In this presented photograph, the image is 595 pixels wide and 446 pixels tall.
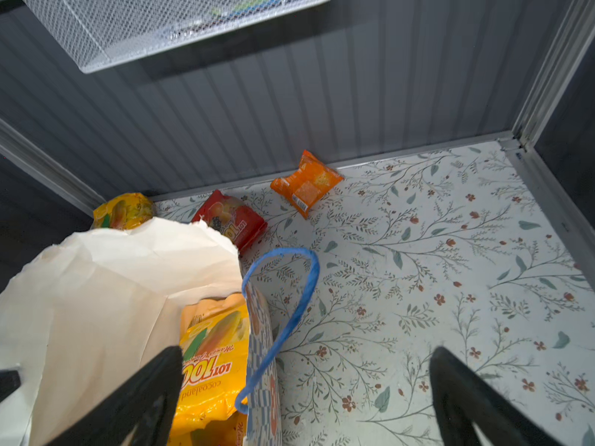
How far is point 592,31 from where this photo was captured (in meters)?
0.384

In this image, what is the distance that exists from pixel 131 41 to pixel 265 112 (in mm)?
267

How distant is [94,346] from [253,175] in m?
0.508

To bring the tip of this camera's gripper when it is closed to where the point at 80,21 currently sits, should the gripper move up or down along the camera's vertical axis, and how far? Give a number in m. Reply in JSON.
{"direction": "up", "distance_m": 0.297}

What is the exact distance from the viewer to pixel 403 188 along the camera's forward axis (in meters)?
0.539

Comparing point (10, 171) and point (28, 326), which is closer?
point (28, 326)

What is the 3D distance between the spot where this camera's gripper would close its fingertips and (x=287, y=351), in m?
0.368

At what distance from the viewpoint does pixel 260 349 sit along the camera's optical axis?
0.244 m

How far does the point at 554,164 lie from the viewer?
0.500m

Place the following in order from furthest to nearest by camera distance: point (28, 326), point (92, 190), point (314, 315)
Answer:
point (92, 190)
point (314, 315)
point (28, 326)

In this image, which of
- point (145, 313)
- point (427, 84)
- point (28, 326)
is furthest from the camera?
point (427, 84)

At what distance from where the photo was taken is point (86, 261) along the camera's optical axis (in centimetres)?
28.2

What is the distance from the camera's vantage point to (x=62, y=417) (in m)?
0.258

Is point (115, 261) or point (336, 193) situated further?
point (336, 193)

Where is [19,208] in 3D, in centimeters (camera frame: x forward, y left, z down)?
(64.7, 69.4, -3.5)

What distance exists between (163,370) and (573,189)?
69.9 centimetres

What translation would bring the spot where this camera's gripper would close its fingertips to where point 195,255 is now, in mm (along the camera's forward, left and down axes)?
(208, 123, -13)

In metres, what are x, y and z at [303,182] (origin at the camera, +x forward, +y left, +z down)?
(0.578, -0.014, -0.088)

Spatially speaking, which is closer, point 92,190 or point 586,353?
point 586,353

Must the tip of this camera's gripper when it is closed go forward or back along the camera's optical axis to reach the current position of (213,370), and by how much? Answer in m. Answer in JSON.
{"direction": "forward", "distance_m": 0.201}

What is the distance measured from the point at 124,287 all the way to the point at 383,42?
549 millimetres

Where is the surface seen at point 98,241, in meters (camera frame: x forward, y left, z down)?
(0.272, 0.210, 0.018)

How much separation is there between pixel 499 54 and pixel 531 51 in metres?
0.056

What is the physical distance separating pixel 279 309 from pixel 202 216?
275mm

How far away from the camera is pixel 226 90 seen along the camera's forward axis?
1.728ft

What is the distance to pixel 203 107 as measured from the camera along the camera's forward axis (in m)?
0.560

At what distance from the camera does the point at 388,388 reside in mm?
364
